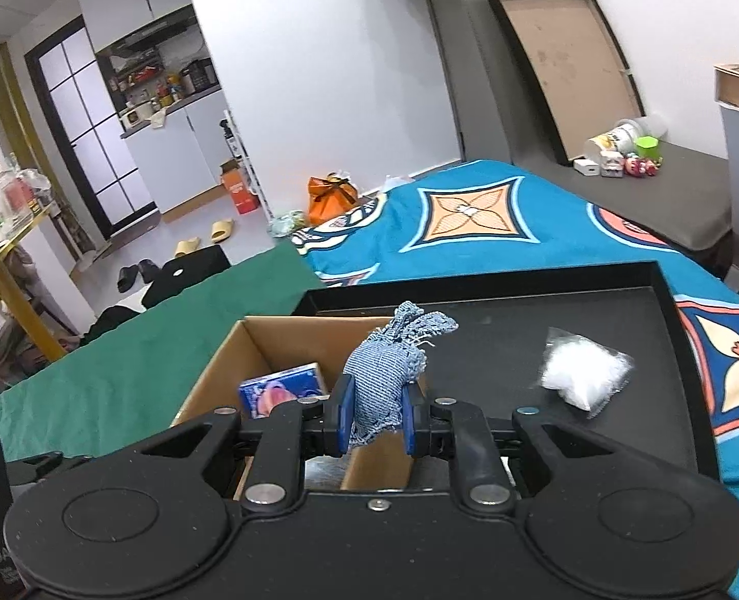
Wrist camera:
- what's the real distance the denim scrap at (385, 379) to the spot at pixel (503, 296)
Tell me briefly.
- Straight line: 11.3 inches.
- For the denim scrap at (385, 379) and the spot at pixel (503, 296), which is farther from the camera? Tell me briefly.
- The spot at pixel (503, 296) is further away.
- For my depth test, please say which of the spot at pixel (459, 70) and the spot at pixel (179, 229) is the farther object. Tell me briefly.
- The spot at pixel (179, 229), it's more distant.
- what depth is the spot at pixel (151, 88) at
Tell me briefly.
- Its depth is about 85.8 inches.
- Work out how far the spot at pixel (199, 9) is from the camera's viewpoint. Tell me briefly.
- The depth is 39.4 inches.
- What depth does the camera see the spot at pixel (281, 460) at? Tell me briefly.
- It's roughly 2.7 inches from the lens.
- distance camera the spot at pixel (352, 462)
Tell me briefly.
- That's 7.6 inches.
